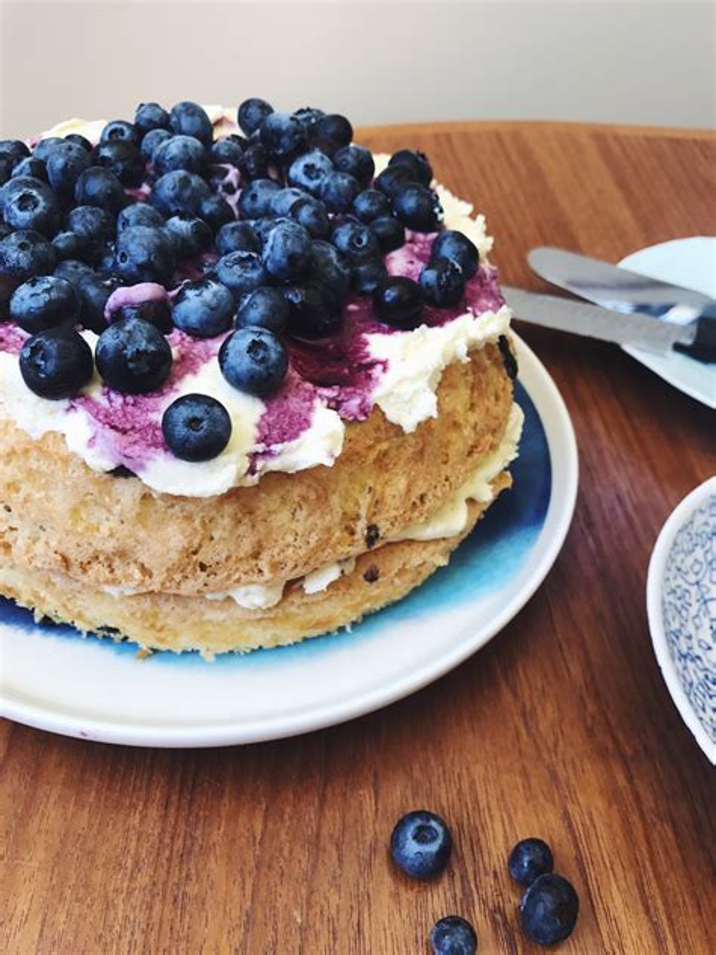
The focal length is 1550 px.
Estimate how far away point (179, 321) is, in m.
0.343
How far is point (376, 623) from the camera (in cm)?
36.7
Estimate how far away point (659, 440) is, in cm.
46.1
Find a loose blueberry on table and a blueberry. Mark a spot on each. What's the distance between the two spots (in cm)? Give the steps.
Loose blueberry on table: pixel (422, 845), depth: about 33.1 cm
Blueberry: pixel (133, 357), depth: about 32.3 cm
Offset in the image plane: about 12.0 cm
Depth offset = 33.1 - 32.3 = 0.8 cm
Distance = sqrt(offset in the image plane^2 + depth offset^2) = sqrt(12.0^2 + 0.8^2) = 12.0 cm
